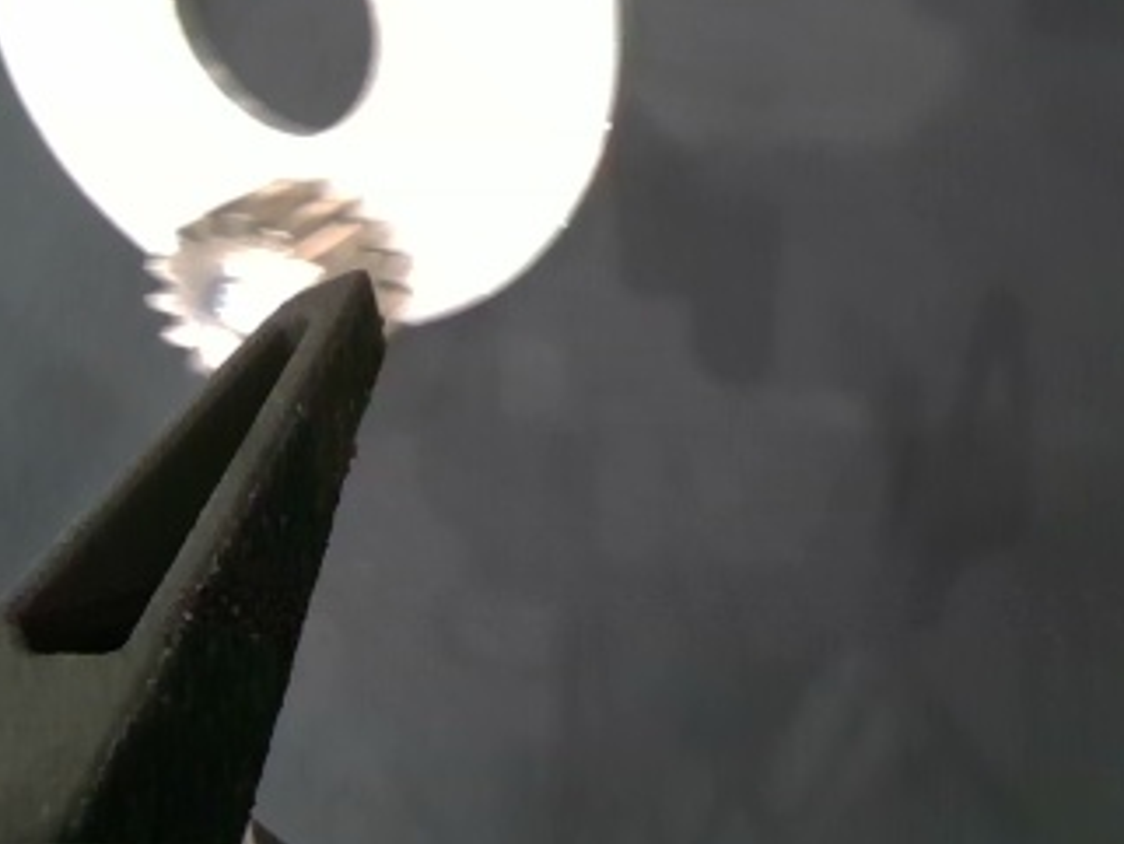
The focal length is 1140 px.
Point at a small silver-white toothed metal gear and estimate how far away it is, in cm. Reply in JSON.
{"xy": [288, 236], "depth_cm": 23.3}
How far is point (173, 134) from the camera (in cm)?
25.0
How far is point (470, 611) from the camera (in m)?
0.294
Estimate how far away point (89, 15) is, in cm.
24.3
